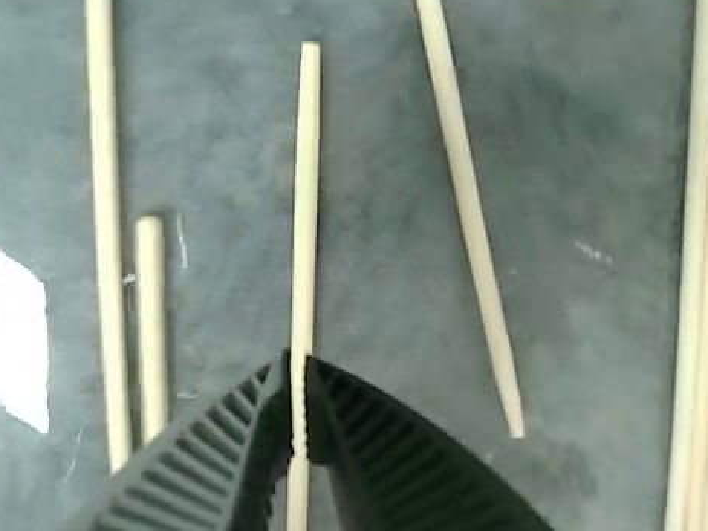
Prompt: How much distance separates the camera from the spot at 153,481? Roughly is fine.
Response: 9 cm.

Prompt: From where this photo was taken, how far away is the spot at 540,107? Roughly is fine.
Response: About 18 cm from the camera.

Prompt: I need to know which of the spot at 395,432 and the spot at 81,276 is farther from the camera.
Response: The spot at 81,276 is the farther one.

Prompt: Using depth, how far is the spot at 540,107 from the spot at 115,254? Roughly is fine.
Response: Just about 12 cm.

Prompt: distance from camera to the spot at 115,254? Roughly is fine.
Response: It's about 17 cm away.

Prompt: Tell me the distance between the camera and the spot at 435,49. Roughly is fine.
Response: That's 17 cm.

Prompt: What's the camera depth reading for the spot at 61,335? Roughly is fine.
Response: Roughly 18 cm.

